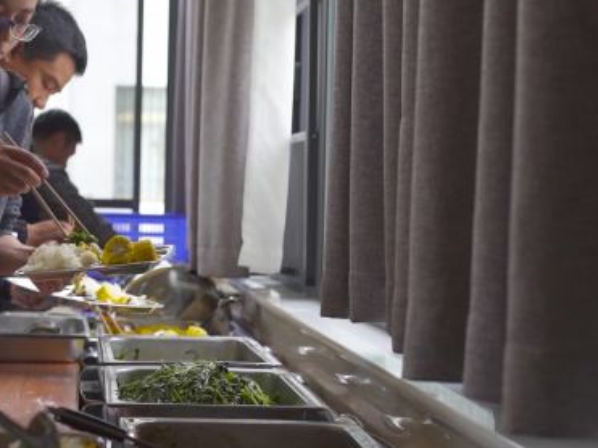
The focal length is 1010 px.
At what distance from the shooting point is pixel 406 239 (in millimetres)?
1377

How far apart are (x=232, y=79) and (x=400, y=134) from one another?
148 cm

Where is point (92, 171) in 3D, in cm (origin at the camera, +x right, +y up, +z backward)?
(-125, 32, -601)

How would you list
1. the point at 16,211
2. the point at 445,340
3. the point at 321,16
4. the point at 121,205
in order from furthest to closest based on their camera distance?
1. the point at 121,205
2. the point at 321,16
3. the point at 16,211
4. the point at 445,340

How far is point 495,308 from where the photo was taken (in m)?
1.06

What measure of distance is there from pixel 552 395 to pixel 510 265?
0.41 ft

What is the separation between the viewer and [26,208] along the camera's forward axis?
3690 mm

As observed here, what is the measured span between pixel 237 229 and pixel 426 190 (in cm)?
164

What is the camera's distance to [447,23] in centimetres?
119

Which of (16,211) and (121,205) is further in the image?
(121,205)

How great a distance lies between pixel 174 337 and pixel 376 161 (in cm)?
127

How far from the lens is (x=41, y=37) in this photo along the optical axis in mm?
2749

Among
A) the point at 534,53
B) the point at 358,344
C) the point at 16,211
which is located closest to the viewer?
the point at 534,53

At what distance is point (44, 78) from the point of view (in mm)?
2854

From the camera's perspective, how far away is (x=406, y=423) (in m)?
1.74

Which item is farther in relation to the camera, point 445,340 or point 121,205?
point 121,205

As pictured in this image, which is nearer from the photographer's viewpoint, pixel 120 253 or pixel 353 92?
pixel 353 92

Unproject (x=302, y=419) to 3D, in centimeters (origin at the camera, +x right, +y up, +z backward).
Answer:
(1, -35, -184)

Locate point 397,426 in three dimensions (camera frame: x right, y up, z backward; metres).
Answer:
(0.17, -0.35, -1.78)

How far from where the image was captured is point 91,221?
11.3 ft

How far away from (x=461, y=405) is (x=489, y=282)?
563 millimetres

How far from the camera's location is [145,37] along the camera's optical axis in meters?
6.00

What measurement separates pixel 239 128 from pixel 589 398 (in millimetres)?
1970
